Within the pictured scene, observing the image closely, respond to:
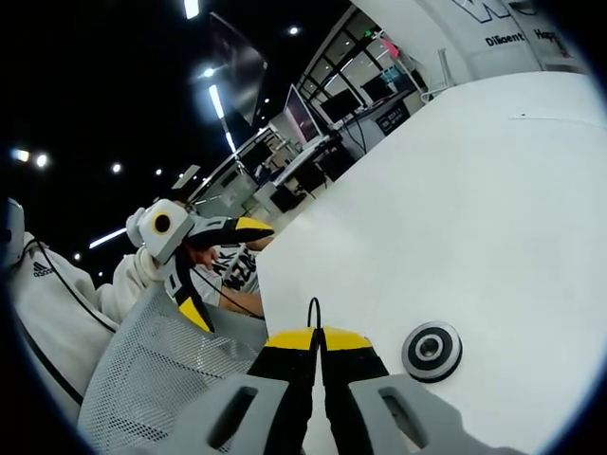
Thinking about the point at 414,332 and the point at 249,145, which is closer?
the point at 414,332

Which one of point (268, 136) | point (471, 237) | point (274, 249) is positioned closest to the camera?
point (471, 237)

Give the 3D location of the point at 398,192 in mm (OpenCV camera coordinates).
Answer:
(139, -66, 300)

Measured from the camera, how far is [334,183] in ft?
1.894

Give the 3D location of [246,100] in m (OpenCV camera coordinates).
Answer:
(-0.288, -0.580, 0.699)

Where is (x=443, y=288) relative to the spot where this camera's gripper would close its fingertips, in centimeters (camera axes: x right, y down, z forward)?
(10.6, -1.5, 1.3)

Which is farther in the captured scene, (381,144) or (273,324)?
(381,144)

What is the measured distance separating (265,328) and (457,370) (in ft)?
0.901

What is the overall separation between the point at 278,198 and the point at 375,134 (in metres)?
2.485

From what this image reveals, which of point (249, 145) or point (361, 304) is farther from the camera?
point (249, 145)

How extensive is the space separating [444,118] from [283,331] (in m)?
0.625

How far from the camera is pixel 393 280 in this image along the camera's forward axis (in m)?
0.187

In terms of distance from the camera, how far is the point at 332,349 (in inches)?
3.13

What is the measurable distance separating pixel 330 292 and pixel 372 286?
0.058 meters

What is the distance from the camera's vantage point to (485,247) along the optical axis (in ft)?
0.425

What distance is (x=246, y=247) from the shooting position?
833 millimetres

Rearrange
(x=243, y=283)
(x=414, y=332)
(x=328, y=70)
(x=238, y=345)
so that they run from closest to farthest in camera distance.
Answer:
(x=414, y=332)
(x=238, y=345)
(x=243, y=283)
(x=328, y=70)

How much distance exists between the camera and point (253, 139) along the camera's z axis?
469.4 cm

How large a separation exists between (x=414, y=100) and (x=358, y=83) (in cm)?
209.2

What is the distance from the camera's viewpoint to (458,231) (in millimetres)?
165

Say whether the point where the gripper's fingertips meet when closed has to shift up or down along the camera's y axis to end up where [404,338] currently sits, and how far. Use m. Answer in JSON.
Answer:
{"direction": "down", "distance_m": 0.022}

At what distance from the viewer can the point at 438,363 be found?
0.085m

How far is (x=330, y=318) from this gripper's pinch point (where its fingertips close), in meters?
0.086

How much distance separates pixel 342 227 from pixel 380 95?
317.3 centimetres

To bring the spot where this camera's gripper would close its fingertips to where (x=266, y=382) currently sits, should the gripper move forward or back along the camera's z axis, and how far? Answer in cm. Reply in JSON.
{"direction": "back", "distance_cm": 7.4}

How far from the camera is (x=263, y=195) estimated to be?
388.9cm

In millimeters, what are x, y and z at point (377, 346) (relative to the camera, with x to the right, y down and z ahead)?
(54, 94, 142)
